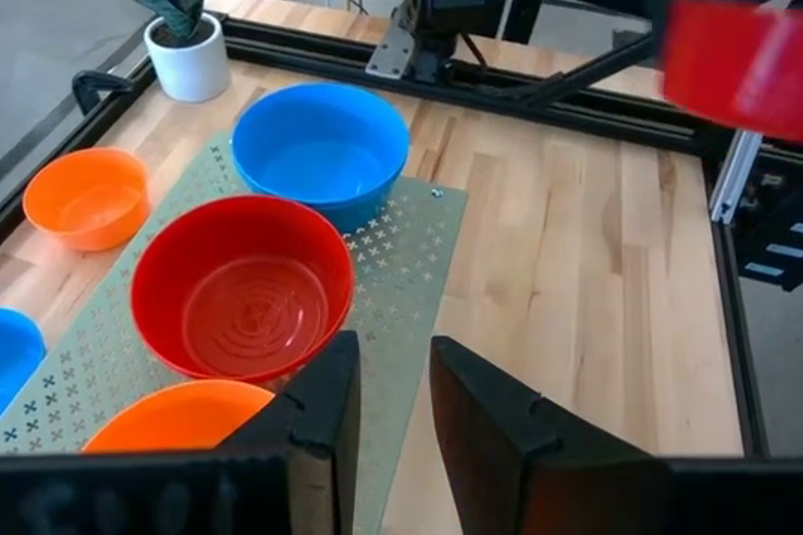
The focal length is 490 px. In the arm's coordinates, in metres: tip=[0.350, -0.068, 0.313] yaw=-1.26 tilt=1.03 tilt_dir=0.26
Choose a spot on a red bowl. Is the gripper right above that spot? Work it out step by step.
Red bowl: pixel (241, 287)
Going straight down, the gripper lands: below the image
Error right in the image: about -0.071 m
Error up in the image: about 0.130 m
Image right, in the arm's axes = (cos(yaw), sin(yaw)) = (cos(-1.26), sin(-1.26)) = (0.306, -0.952)
Image up, in the arm's axes = (-sin(yaw), cos(yaw)) = (0.952, 0.306)
Move = error right * image right + error up * image up = -0.071 * (0.306, -0.952) + 0.130 * (0.952, 0.306) = (0.102, 0.107) m
New position = tip + move = (0.350, -0.068) + (0.102, 0.107) = (0.452, 0.039) m
Length of the move = sqrt(0.102^2 + 0.107^2) = 0.148 m
Lined up (within 0.02 m)? 0.148 >= 0.02, so no
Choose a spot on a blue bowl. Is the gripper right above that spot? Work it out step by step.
Blue bowl: pixel (320, 133)
Going straight down, the gripper lands: below the image
Error right in the image: about -0.028 m
Error up in the image: about 0.263 m
Image right, in the arm's axes = (cos(yaw), sin(yaw)) = (cos(-1.26), sin(-1.26)) = (0.306, -0.952)
Image up, in the arm's axes = (-sin(yaw), cos(yaw)) = (0.952, 0.306)
Move = error right * image right + error up * image up = -0.028 * (0.306, -0.952) + 0.263 * (0.952, 0.306) = (0.242, 0.107) m
New position = tip + move = (0.350, -0.068) + (0.242, 0.107) = (0.592, 0.039) m
Length of the move = sqrt(0.242^2 + 0.107^2) = 0.265 m
Lined up (within 0.02 m)? 0.265 >= 0.02, so no
